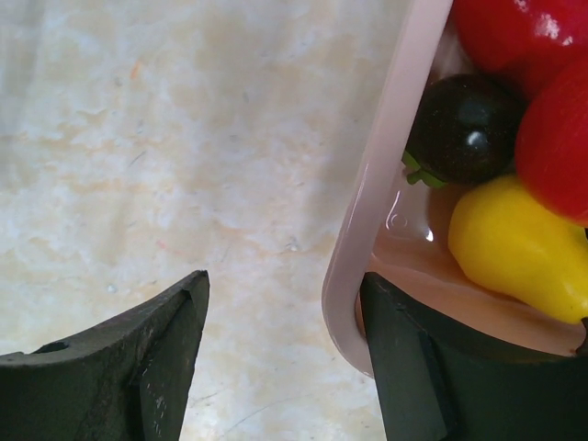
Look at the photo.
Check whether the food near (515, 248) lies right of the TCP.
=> yes
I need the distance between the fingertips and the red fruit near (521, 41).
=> 158 millimeters
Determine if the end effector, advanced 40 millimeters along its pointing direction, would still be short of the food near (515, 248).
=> no
